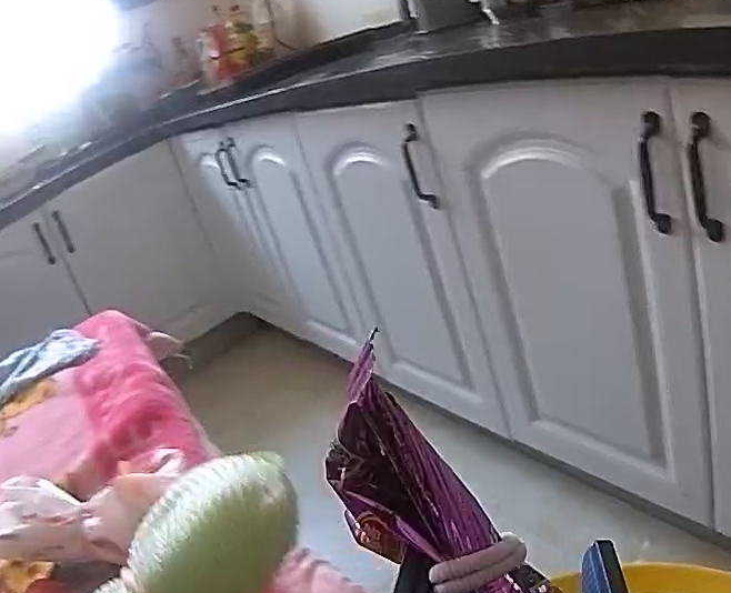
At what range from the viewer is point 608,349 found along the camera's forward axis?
0.806 m

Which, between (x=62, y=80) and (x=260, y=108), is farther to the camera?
(x=62, y=80)

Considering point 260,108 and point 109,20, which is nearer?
point 260,108

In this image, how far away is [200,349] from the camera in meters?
2.076

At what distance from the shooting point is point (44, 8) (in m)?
2.095

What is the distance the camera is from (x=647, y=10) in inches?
29.37

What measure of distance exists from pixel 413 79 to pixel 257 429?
106.0 cm

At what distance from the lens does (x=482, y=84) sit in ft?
2.535

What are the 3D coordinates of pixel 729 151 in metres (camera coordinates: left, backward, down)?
(-0.313, -0.533, -0.139)

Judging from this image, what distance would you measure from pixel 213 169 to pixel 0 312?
723mm

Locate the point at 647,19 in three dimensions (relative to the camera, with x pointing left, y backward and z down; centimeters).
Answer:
(-27.3, -62.3, -29.7)

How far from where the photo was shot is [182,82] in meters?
2.365

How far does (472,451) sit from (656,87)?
86.4 centimetres

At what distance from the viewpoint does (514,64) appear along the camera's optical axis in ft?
2.283

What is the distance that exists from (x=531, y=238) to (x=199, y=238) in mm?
1393

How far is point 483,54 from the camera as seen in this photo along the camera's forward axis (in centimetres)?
72.7

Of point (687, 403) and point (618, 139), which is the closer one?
point (618, 139)

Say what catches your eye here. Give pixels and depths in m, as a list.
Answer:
- purple wrapper (426, 508): 0.112 m
- green pouch (192, 574): 0.176 m
